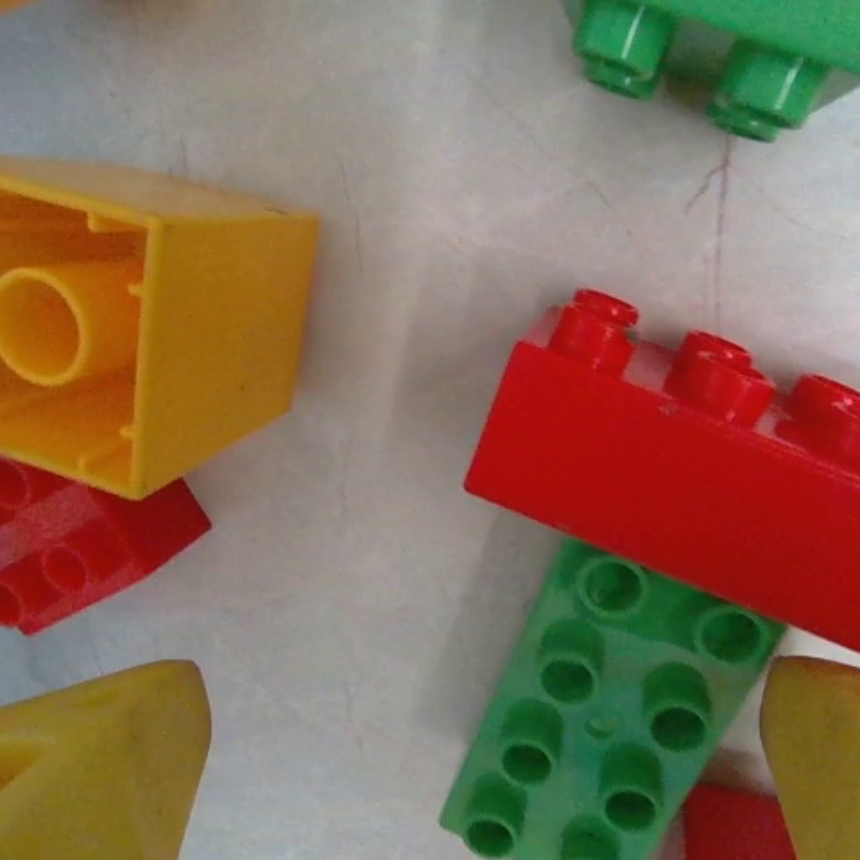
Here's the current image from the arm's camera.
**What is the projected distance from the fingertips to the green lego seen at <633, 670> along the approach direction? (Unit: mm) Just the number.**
7

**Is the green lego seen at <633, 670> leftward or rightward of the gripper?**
right

